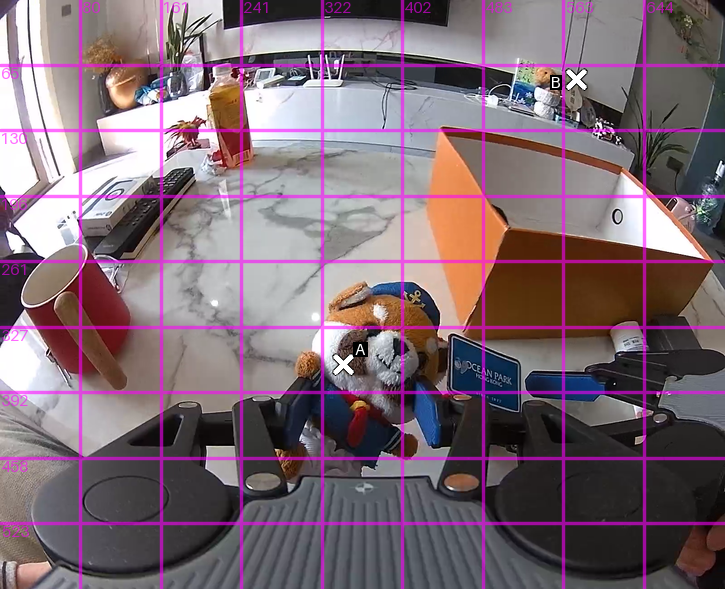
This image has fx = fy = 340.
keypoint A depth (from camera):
14.1 centimeters
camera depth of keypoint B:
129.4 centimeters
